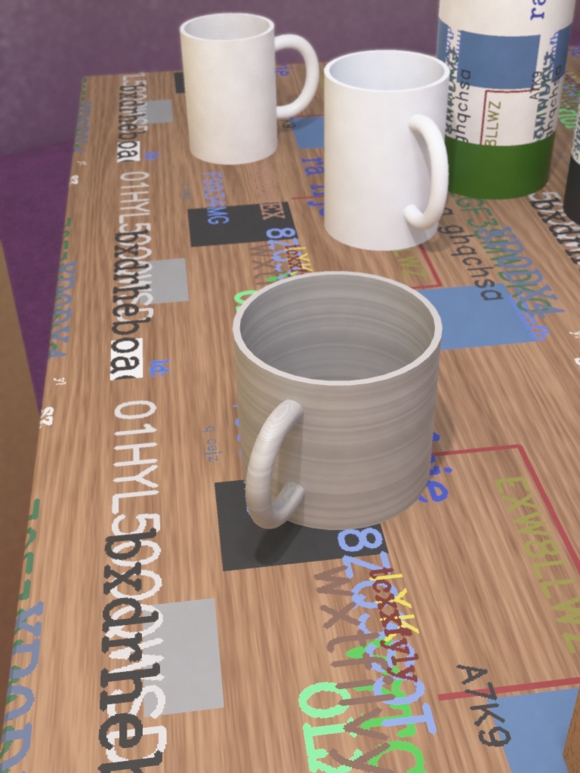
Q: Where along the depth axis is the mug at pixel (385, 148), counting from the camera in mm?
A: 591 millimeters.
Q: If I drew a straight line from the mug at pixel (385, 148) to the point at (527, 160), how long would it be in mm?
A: 136 millimeters.
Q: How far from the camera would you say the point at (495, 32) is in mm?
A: 621 millimeters.
